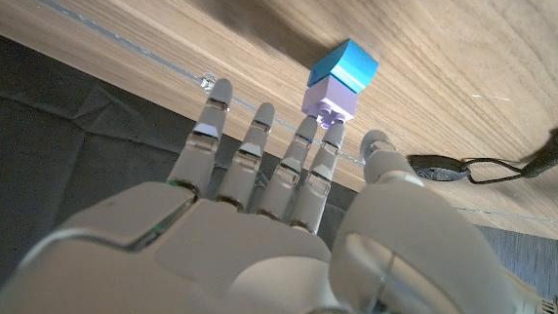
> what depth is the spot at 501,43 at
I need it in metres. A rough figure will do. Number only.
0.12
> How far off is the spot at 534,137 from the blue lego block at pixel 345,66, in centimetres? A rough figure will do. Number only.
19
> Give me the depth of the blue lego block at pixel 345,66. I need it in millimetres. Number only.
146
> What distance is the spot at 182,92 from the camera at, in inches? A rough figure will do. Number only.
15
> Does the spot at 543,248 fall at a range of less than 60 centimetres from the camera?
No
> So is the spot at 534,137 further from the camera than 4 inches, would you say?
Yes
